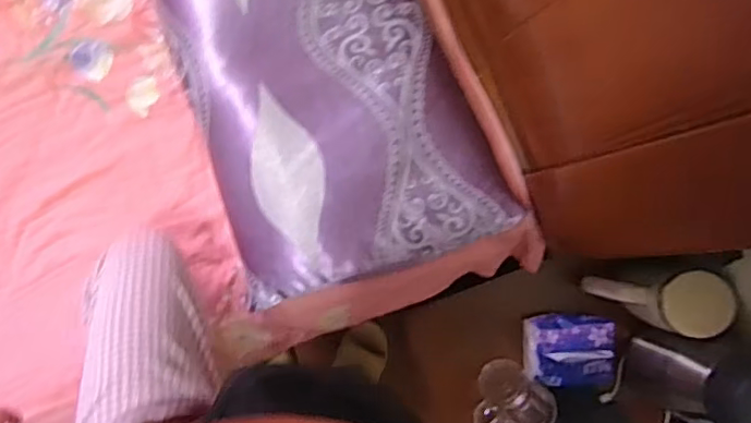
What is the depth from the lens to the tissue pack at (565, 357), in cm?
92.6
